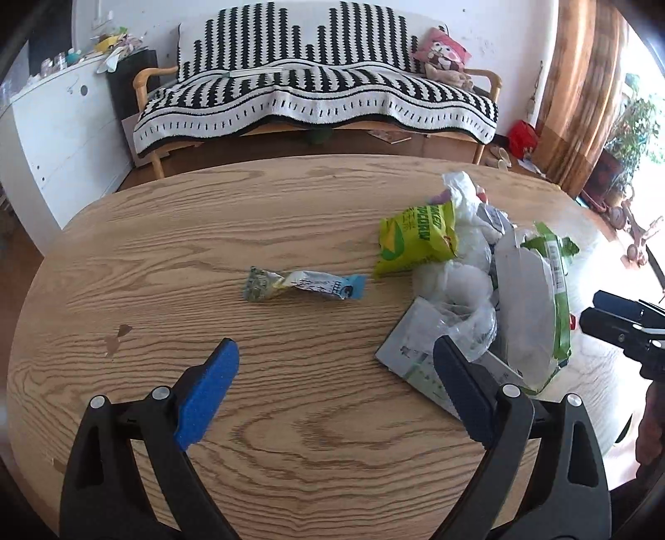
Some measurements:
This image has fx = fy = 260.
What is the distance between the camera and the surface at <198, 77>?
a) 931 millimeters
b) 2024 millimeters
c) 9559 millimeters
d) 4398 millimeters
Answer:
a)
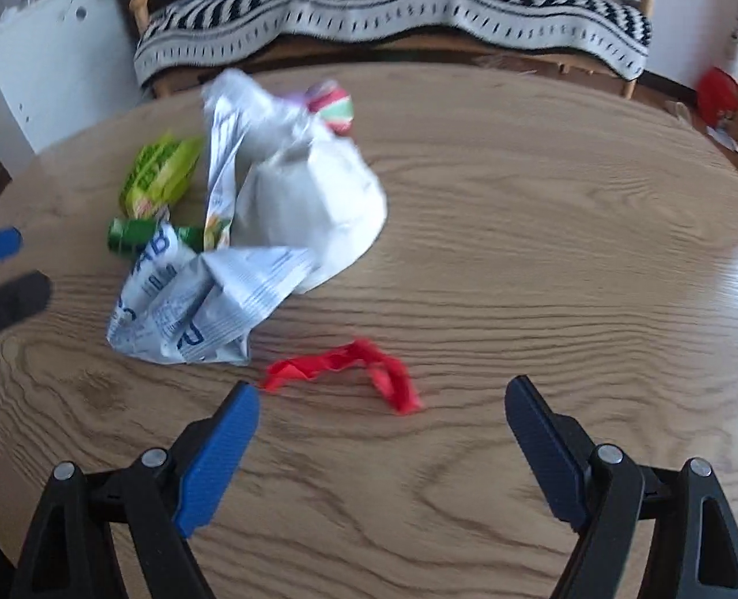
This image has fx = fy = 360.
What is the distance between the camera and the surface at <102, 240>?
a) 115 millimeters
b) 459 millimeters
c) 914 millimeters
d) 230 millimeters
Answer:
d)
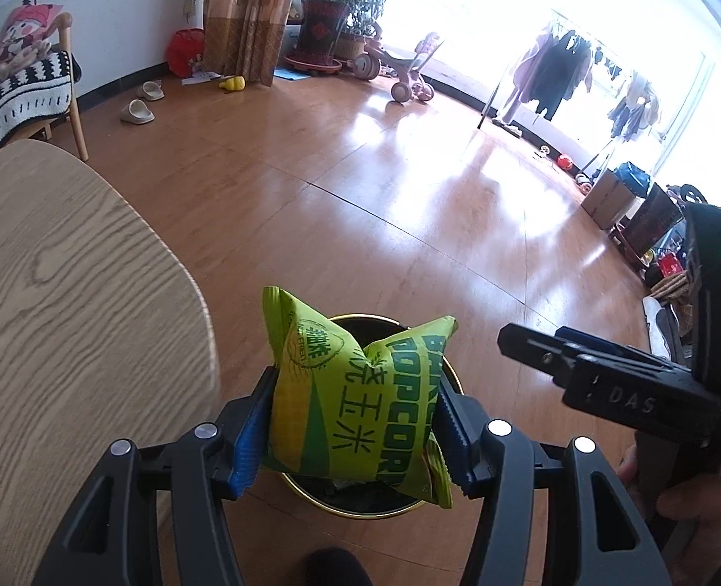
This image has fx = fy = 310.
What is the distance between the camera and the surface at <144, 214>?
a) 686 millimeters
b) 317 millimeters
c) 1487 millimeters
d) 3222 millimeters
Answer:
a)
